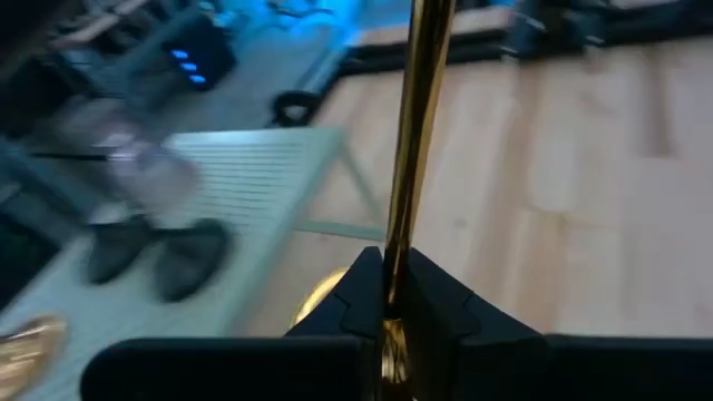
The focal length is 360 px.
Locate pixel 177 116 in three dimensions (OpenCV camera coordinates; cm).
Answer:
(-170.6, -83.1, 337.5)

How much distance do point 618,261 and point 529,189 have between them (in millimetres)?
113

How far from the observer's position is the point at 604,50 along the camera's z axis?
0.509 meters

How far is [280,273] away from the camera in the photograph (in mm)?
439

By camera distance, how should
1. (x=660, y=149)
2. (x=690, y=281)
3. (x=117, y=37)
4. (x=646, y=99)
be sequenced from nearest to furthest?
(x=690, y=281) → (x=660, y=149) → (x=646, y=99) → (x=117, y=37)

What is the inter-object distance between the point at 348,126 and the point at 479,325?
1.861 feet

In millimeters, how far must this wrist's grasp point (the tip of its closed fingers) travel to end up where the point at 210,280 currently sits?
179

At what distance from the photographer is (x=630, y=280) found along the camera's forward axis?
29.9 cm

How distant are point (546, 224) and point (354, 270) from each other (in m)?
0.332

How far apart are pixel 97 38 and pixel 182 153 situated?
3.831 meters

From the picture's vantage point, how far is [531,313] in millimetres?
309

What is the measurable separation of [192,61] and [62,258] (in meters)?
3.770

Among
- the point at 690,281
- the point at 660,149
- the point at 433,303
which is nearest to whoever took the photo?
the point at 433,303

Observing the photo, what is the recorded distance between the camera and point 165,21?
11.634 feet

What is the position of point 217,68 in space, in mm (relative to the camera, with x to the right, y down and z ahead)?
(-1468, -1418, 3734)

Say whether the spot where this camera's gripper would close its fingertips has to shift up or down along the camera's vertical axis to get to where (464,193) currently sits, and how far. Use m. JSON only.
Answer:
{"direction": "up", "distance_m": 0.032}

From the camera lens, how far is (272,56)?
11.844 ft

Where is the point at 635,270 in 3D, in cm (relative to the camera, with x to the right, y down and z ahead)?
(23.5, 5.6, 30.3)

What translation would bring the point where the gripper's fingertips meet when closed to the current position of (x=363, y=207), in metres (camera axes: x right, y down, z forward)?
(-0.004, -0.015, 0.355)

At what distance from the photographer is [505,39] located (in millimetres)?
584

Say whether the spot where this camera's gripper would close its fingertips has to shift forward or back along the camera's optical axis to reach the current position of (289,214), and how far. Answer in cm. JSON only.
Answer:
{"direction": "forward", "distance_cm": 15.6}

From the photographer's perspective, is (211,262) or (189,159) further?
(189,159)

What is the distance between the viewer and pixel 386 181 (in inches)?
19.09

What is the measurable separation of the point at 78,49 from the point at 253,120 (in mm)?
1824

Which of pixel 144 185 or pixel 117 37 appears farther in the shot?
pixel 117 37

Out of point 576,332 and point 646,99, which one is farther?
point 646,99

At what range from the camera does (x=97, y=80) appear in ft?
10.765
